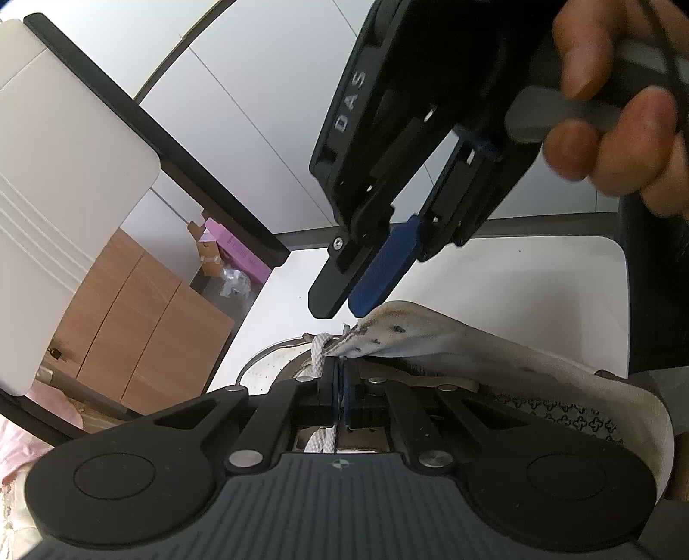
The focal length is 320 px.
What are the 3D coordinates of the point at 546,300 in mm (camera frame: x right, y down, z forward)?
(147, 9, 196)

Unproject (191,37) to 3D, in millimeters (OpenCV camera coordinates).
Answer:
(-323, -547, 486)

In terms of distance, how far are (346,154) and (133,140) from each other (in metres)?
0.296

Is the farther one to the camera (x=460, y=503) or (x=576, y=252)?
(x=576, y=252)

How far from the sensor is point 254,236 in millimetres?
372

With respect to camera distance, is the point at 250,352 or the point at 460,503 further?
the point at 250,352

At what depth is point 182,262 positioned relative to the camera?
127.7 centimetres

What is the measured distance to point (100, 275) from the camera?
0.650 m

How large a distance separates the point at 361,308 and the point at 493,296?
0.382ft

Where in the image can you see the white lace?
[318, 356]

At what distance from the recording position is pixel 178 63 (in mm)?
558

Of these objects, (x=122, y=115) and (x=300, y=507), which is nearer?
(x=300, y=507)

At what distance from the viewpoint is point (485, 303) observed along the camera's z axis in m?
0.224

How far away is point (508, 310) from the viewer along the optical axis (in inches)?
8.27

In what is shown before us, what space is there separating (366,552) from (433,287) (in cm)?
23.6

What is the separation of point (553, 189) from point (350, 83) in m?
0.624

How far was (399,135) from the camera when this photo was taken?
10.2 centimetres

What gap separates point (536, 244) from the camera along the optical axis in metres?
0.223
